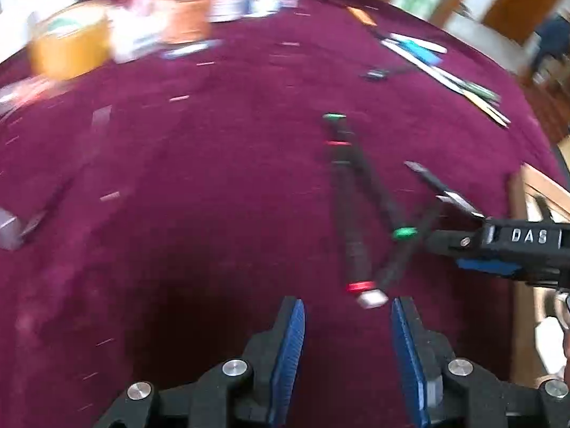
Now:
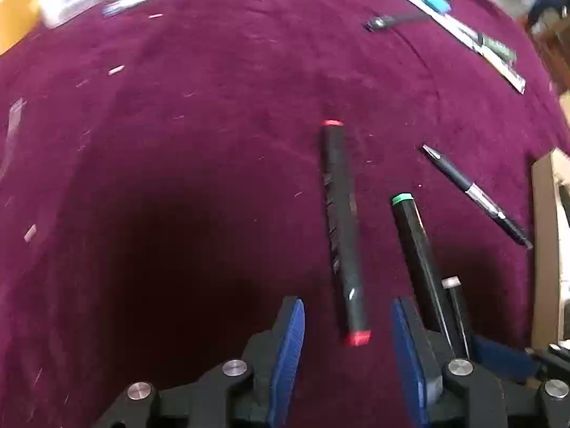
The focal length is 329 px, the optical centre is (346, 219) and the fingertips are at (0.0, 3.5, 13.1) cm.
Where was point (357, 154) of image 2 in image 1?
[359, 169]
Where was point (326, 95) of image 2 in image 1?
[334, 126]
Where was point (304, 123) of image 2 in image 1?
[316, 146]
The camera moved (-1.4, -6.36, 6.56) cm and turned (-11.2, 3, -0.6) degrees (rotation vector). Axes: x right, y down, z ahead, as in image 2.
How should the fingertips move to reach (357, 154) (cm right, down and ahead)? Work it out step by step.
Same point in image 1: (359, 169)
Lens distortion: small
With the camera's turn undone = (359, 169) rotated by (11.2, -3, 0.6) degrees = (343, 100)
Parallax in y = 100 − 154 = -54 px
Pixels from centre = 100 − 219 = -119 px
Depth = (focal length × move down − pixels from centre × move ahead) / parallax = (329 × (-6.36) − (-119) × 6.56) / (-54) = (-2092.44 − (-780.64)) / (-54) = -1311.8 / (-54) = 24.3 cm
Right of the camera = (x − centre x) × depth / focal length = (357 − 346) × 24.3 / 329 = 0.8 cm
Down from the camera = (y − centre y) × depth / focal length = (154 − 219) × 24.3 / 329 = -4.8 cm
Offset = (right, down, depth) − fingertips = (0.8, -4.8, 24.3) − (0.0, 3.5, 13.1) = (0.8, -8.3, 11.2) cm
Between the fingers? no
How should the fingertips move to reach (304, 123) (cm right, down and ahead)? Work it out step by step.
Same point in image 1: (316, 146)
Lens distortion: small
With the camera's turn undone = (316, 146) rotated by (11.2, -3, 0.6) degrees = (297, 73)
Parallax in y = 73 − 123 = -50 px
Pixels from centre = 73 − 219 = -146 px
Depth = (focal length × move down − pixels from centre × move ahead) / parallax = (329 × (-6.36) − (-146) × 6.56) / (-50) = (-2092.44 − (-957.76)) / (-50) = -1134.68 / (-50) = 22.7 cm
Right of the camera ≈ -3.0 cm
Down from the camera ≈ -6.9 cm
Offset = (right, down, depth) − fingertips = (-3.0, -6.9, 22.7) − (0.0, 3.5, 13.1) = (-3.0, -10.4, 9.6) cm
Between the fingers? no
